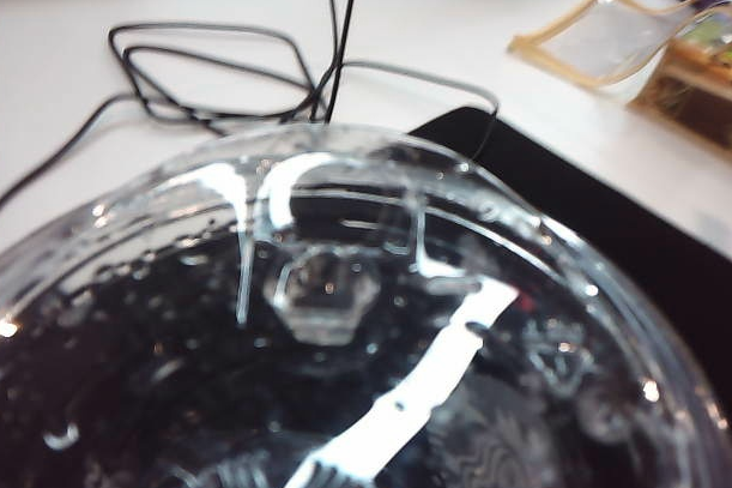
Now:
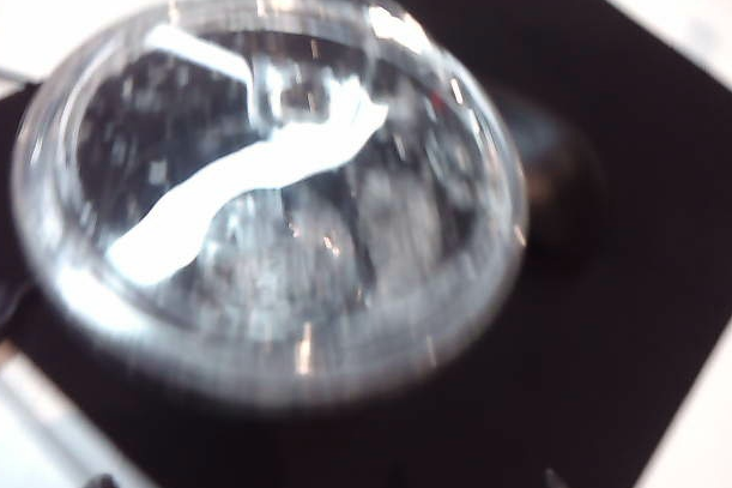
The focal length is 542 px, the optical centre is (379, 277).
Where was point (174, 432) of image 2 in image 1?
out of view
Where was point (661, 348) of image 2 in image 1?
out of view
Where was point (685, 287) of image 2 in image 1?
out of view
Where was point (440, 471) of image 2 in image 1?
out of view
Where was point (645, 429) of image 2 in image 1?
out of view
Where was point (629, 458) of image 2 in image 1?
out of view
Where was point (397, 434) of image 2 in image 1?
out of view
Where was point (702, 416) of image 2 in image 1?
out of view
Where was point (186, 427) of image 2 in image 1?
out of view
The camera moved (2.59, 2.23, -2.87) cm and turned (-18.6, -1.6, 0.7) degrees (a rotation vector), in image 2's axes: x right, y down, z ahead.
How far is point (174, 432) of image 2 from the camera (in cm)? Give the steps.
In image 1: out of view, so can't triangulate
Estimated depth ≈ 17.8 cm
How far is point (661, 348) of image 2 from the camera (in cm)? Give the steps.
In image 1: out of view, so can't triangulate
Estimated depth ≈ 23.3 cm
